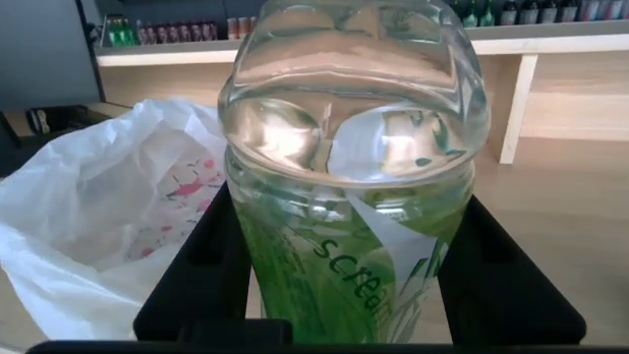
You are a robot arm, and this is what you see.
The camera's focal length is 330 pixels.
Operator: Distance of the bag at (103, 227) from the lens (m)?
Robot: 0.372 m.
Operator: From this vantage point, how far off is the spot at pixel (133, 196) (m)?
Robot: 0.425 m.
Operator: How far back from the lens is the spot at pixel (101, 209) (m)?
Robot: 0.371 m.
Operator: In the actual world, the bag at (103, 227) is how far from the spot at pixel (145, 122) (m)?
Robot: 0.134 m.
